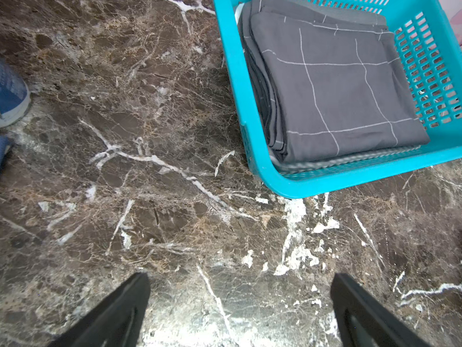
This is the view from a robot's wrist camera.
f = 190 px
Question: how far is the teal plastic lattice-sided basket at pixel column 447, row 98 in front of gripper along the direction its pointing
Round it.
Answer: roughly 9 inches

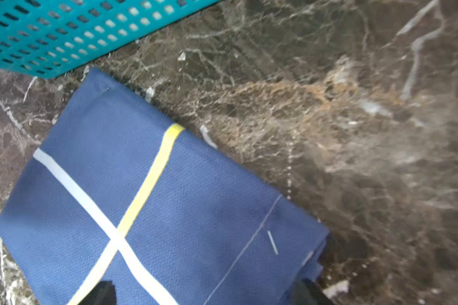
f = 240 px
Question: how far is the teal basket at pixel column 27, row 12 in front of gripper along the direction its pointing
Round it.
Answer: roughly 4 inches

